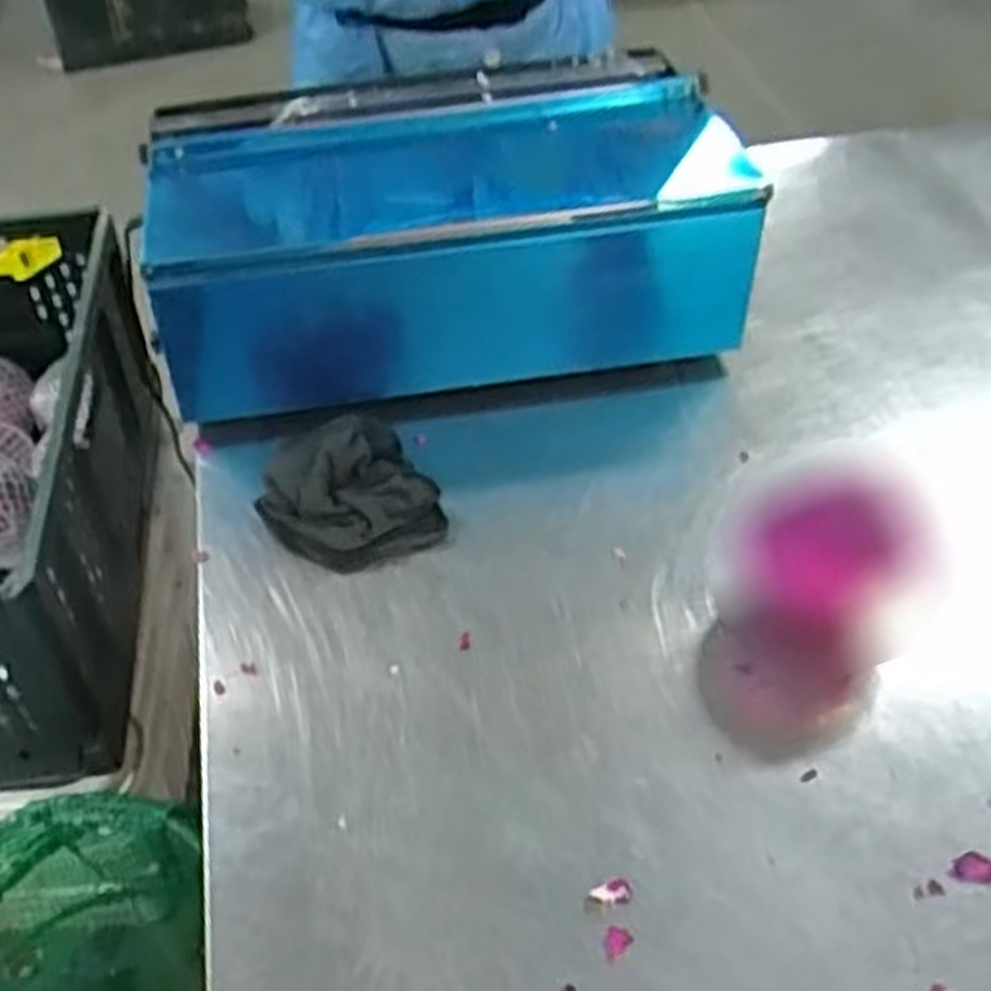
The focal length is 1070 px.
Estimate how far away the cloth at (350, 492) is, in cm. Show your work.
Edge pixels: (270, 533), (432, 479)
Actual size ≈ 13.5 cm
Apparent size = sqrt((432 - 270)^2 + (533 - 479)^2) = 171 px
Distance = focal length * actual size / apparent size = 1070 * 13.5 / 171 = 84.5 cm
